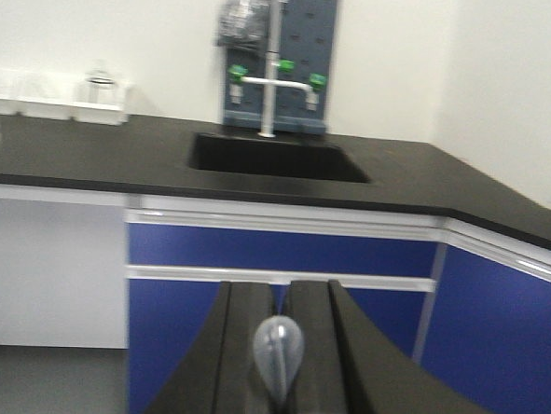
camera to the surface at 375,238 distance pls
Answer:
1.1 m.
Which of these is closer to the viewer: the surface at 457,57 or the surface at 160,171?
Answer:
The surface at 160,171.
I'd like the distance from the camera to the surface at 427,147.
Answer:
1.7 m.
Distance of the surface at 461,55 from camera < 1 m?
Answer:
No.
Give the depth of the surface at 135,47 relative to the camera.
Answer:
1.5 m.
